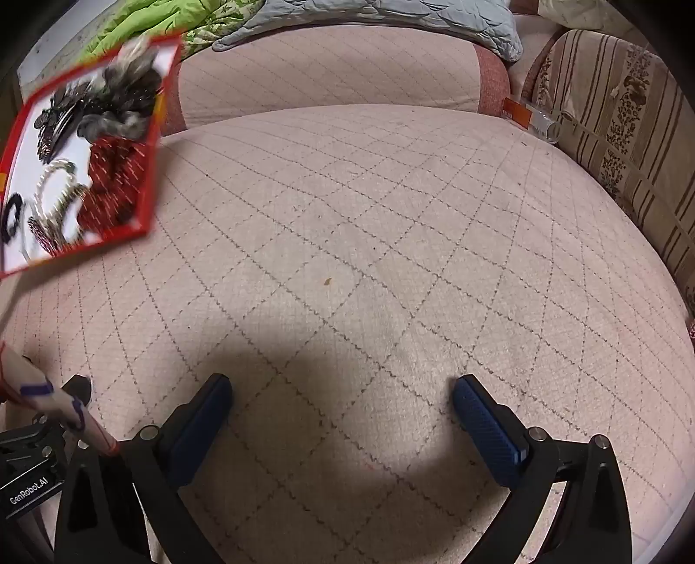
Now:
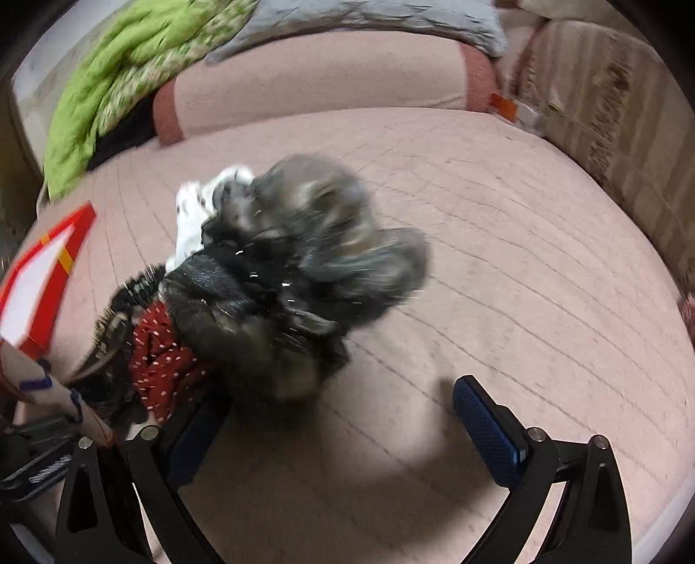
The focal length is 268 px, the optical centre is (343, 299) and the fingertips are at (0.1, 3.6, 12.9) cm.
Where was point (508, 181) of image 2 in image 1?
[526, 187]
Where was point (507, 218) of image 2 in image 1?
[528, 225]
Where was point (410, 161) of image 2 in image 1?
[427, 160]
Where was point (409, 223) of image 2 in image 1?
[431, 226]
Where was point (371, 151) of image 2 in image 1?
[385, 148]
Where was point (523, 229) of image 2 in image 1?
[542, 237]
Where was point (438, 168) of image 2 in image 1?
[456, 169]
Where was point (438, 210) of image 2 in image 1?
[460, 214]
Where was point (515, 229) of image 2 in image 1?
[535, 237]
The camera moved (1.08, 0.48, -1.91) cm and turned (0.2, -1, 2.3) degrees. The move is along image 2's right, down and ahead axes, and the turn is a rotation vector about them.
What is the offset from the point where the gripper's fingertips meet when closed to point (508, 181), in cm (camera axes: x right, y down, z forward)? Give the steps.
Same point in image 1: (526, 187)
Lens distortion: too large to triangulate
Estimated depth ≈ 22.5 cm
Right of the camera ≈ 17.7 cm
Down from the camera ≈ -12.7 cm
From the fingertips = (right, down, depth) - fingertips = (17.7, -12.7, 22.5) - (0.1, 3.6, 12.9) = (17.6, -16.3, 9.6) cm
Between the fingers? no
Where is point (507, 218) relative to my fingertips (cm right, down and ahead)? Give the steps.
Same point in image 1: (528, 225)
Lens distortion: too large to triangulate
Estimated depth ≈ 18.7 cm
Right of the camera ≈ 13.9 cm
Down from the camera ≈ -6.8 cm
From the fingertips = (right, down, depth) - fingertips = (13.9, -6.8, 18.7) - (0.1, 3.6, 12.9) = (13.8, -10.4, 5.8) cm
Between the fingers? no
